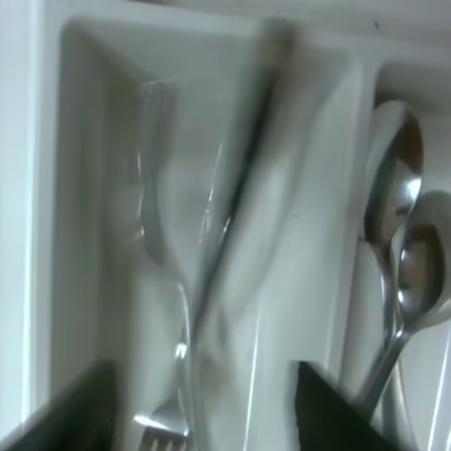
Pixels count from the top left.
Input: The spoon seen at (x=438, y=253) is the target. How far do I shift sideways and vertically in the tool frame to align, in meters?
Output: right by 0.115 meters, then down by 0.023 meters
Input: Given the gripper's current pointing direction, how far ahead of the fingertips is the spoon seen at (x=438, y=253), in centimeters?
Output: 10.7 centimeters
